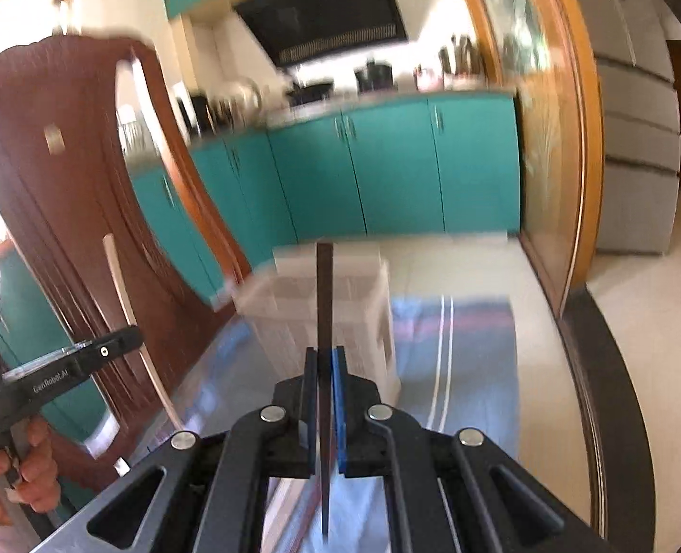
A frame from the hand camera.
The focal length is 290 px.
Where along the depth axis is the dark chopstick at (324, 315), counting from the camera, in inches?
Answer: Its depth is about 4.3 in.
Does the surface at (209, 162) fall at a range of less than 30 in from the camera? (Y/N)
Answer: N.
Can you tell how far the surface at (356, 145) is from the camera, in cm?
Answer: Maybe 131.6 cm.
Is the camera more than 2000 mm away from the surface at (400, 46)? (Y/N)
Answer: N.
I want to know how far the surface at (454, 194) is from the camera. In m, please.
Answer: About 1.314 m.
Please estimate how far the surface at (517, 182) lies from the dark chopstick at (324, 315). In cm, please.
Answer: approx 144.1 cm
